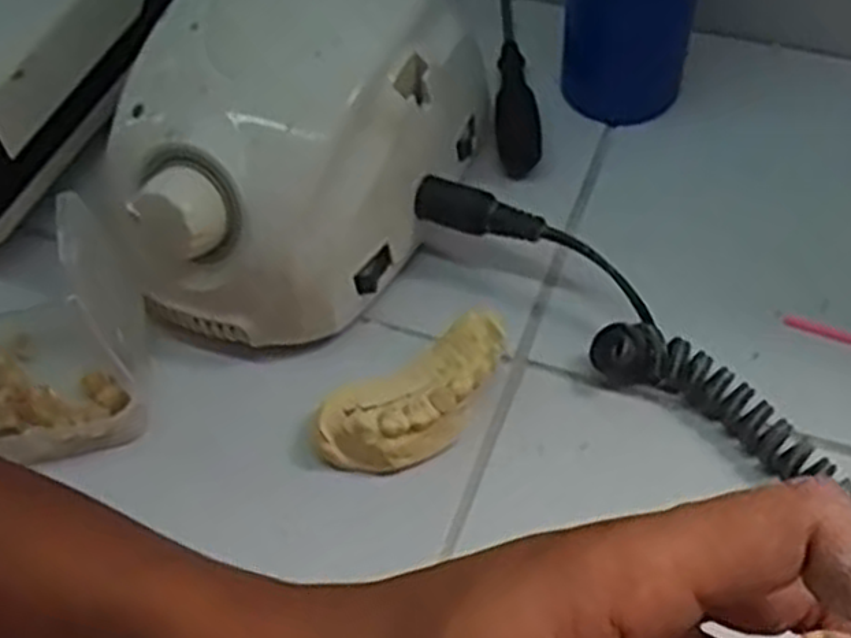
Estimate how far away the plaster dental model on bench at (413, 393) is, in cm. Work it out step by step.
Edges: (315, 451), (506, 337)
Physical size ≈ 7.3 cm
Size in pixels = √((506 − 315)² + (451 − 337)²) = 222 px
Focal length ≈ 1010 px
Depth = focal length × physical size / size in pixels = 1010 × 7.3 / 222 = 33.2 cm
